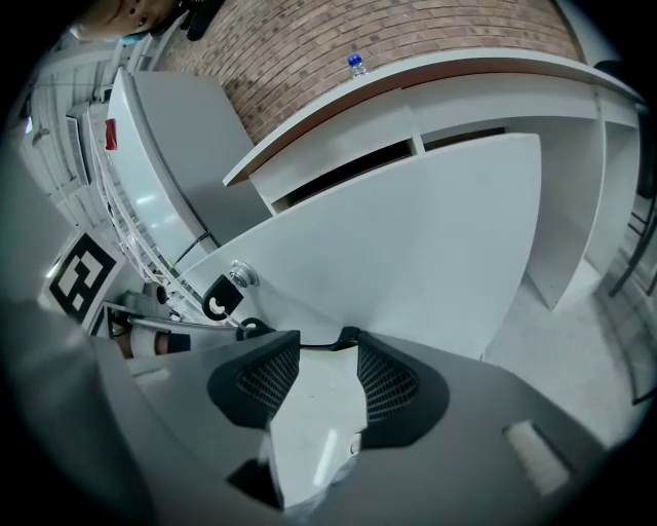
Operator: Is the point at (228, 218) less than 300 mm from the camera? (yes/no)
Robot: no
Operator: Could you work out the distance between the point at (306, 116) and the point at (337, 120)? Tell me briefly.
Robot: Looks like 65 mm.
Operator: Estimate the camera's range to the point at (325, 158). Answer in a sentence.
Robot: I'd estimate 240 mm.
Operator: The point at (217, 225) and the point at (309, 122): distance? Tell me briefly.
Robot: Estimated: 470 mm.
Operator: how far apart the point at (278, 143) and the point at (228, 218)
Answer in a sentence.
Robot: The distance is about 428 mm.
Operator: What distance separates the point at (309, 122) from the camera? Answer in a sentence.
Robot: Its depth is about 183 mm.
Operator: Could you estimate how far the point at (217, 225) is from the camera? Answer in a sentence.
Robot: I'd say 472 mm.
